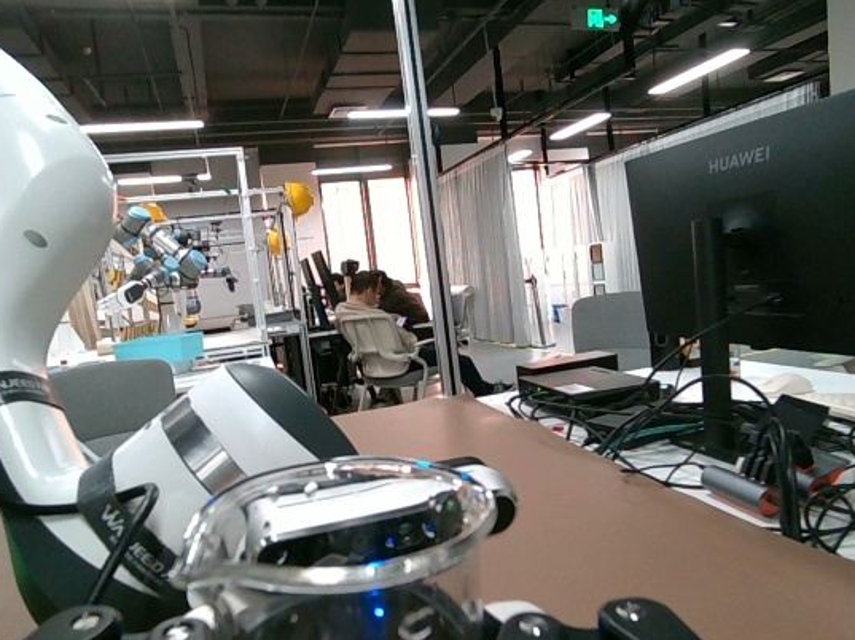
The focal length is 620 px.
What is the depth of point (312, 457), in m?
0.304
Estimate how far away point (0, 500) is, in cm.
30.9
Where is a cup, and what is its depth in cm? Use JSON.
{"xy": [335, 570], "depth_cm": 10.1}
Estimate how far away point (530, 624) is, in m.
0.113
